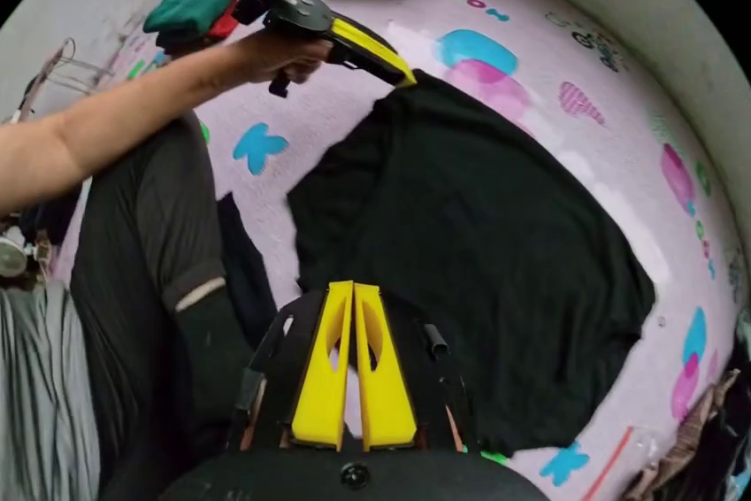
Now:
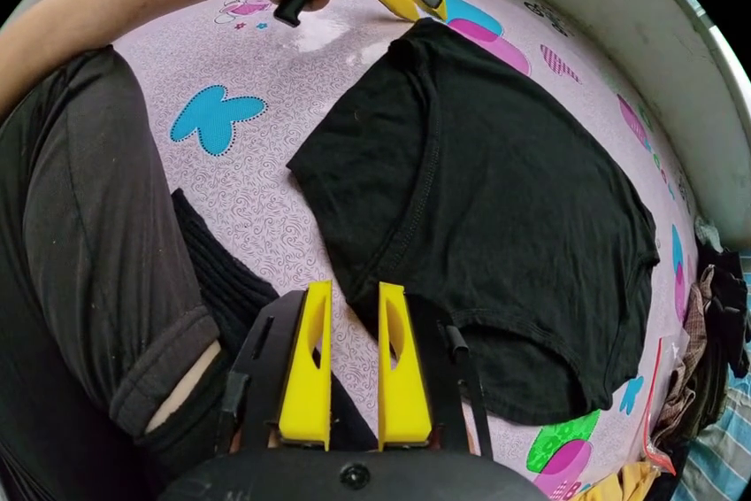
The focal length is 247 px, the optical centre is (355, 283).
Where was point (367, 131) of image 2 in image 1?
[339, 173]
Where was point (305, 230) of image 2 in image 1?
[287, 232]
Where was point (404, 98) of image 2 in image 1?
[374, 149]
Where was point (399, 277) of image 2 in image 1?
[327, 271]
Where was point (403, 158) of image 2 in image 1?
[356, 195]
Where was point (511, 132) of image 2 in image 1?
[462, 179]
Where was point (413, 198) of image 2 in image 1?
[352, 224]
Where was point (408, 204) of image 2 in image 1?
[348, 227]
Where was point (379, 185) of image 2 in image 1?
[335, 212]
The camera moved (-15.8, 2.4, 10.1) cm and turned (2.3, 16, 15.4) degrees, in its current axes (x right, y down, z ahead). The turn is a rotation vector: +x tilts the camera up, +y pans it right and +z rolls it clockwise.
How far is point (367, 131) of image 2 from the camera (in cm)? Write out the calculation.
In image 1: (339, 173)
Lens distortion: too large to triangulate
Depth ~ 20.3 cm
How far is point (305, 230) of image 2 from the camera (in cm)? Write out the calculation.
In image 1: (287, 232)
Lens distortion: small
With the camera's turn undone = (287, 232) rotated by (-2.3, -16, -15.4) degrees = (194, 268)
Shift in x = 194 - 305 = -111 px
Pixels from centre = 194 - 355 = -161 px
Depth = (focal length * move right - pixels from centre * move ahead) / shift = (247 * (-15.8) - (-161) * 10.1) / (-111) = (-3902.6 - (-1626.1)) / (-111) = -2276.5 / (-111) = 20.5 cm
